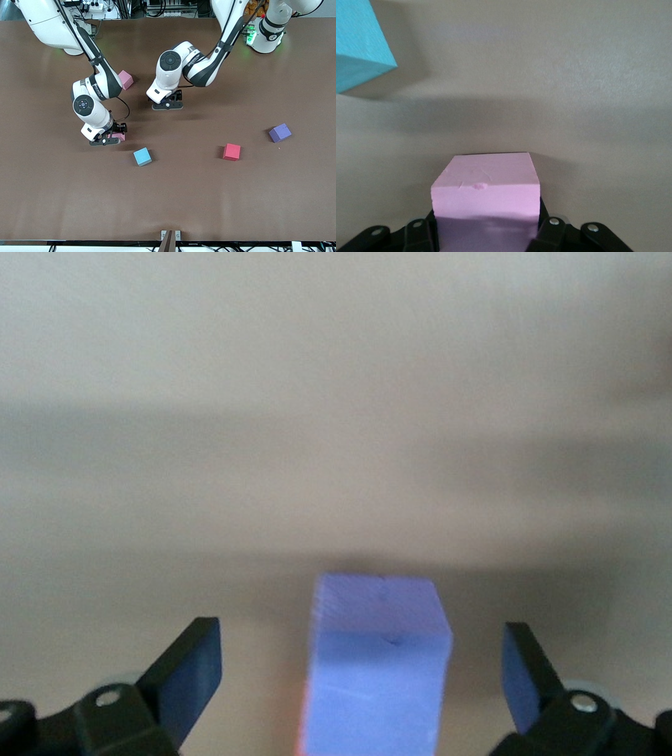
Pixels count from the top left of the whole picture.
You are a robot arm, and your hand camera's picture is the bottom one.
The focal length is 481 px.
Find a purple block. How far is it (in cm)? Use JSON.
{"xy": [373, 669], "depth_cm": 19.1}
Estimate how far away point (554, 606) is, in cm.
25.9
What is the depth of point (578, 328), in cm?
23.0
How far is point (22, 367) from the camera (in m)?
0.214
